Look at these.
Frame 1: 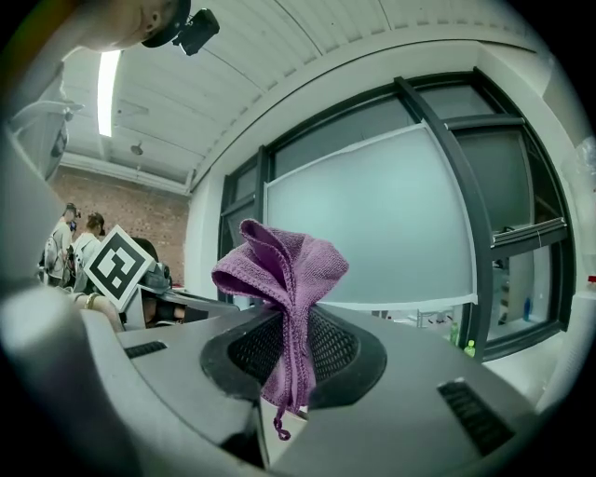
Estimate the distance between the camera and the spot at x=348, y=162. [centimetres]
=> 102 cm
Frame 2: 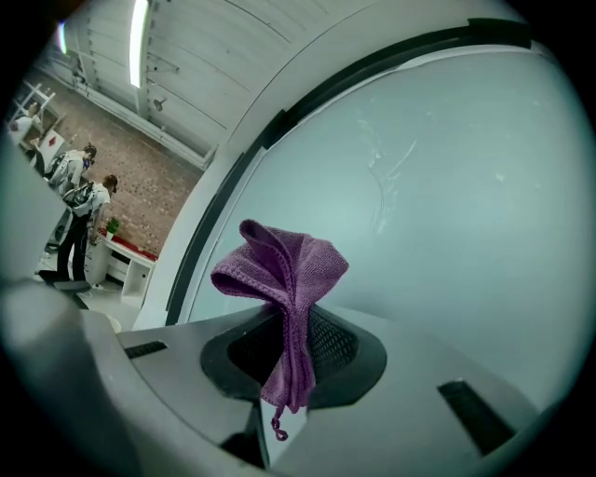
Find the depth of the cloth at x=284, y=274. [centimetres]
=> 10 cm
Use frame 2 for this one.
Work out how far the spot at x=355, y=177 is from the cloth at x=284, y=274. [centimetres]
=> 19 cm
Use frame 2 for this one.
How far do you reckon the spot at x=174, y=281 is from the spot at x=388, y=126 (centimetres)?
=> 194 cm
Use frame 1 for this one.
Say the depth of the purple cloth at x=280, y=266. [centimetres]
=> 10 cm
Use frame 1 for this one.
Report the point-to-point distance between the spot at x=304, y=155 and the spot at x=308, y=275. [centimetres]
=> 155 cm
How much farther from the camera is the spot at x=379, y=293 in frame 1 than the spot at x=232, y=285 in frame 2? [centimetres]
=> 69 cm
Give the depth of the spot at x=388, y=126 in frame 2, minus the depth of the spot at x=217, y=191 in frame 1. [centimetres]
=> -179 cm
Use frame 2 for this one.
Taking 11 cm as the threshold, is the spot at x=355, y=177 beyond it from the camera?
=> yep
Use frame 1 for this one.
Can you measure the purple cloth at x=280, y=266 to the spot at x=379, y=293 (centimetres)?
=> 92 cm
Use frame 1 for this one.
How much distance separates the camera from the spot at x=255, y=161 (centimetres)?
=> 181 cm
